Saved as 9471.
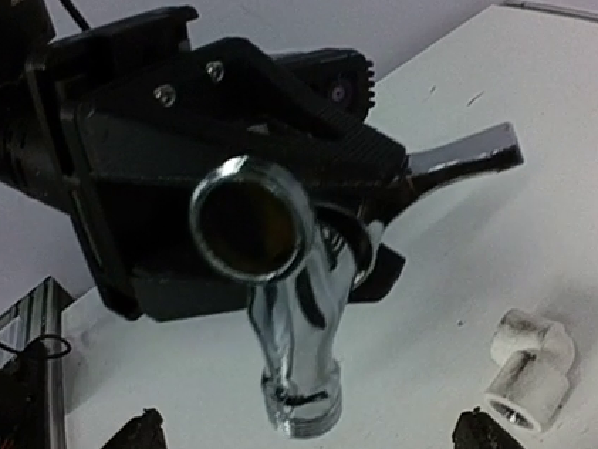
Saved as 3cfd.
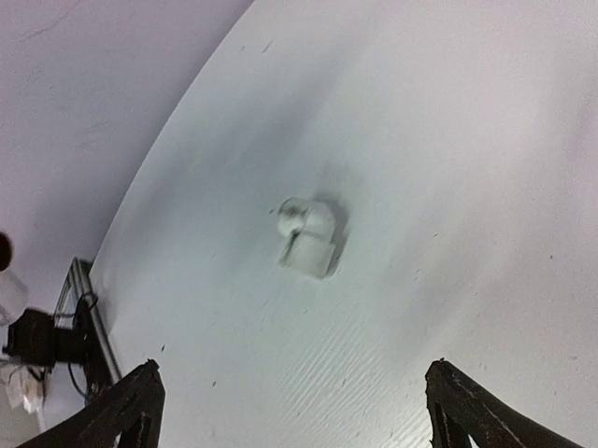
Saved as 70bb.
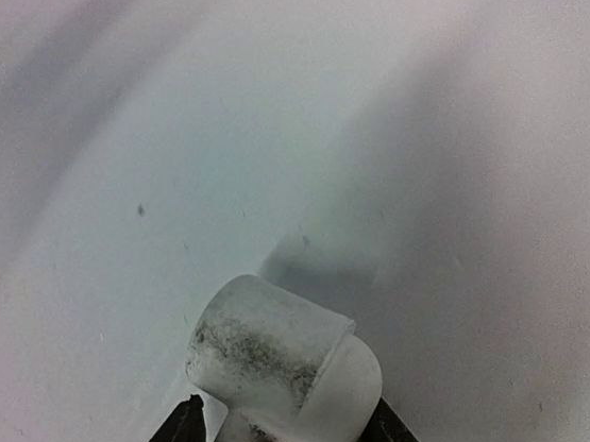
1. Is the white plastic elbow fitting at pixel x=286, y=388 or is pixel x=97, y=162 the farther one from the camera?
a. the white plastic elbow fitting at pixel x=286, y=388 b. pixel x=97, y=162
b. pixel x=97, y=162
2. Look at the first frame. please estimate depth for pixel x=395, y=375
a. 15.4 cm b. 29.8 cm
b. 29.8 cm
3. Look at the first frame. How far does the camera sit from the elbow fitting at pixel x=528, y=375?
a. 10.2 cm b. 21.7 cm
b. 21.7 cm
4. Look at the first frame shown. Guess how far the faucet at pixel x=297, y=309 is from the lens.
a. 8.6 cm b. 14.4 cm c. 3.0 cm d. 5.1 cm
a. 8.6 cm
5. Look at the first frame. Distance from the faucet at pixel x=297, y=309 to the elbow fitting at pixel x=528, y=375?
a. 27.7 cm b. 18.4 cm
b. 18.4 cm
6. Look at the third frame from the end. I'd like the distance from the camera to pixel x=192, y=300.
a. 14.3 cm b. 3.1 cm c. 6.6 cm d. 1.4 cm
a. 14.3 cm
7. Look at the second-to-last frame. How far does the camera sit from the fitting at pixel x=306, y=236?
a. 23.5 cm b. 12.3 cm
a. 23.5 cm
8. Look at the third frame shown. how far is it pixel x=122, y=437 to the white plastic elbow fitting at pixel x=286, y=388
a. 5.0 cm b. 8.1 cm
b. 8.1 cm
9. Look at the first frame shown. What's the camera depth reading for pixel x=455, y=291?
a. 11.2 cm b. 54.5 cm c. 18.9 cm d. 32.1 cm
d. 32.1 cm
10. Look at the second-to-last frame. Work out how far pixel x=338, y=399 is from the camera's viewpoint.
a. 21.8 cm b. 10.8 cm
a. 21.8 cm
